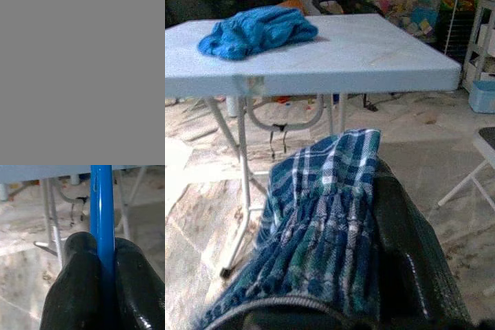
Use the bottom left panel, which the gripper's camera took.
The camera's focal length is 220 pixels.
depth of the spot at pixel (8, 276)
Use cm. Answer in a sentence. The z-distance from the camera to the spot at pixel (8, 276) is 119.2cm.
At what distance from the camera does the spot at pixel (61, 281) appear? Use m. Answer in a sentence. The estimated depth of the spot at pixel (61, 281) from the camera is 0.069m.
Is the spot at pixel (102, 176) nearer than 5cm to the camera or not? No.
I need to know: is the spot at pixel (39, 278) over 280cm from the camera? No.
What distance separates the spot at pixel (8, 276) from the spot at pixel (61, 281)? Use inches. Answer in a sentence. The actual distance between the spot at pixel (8, 276) and the spot at pixel (61, 281) is close to 47.1in.
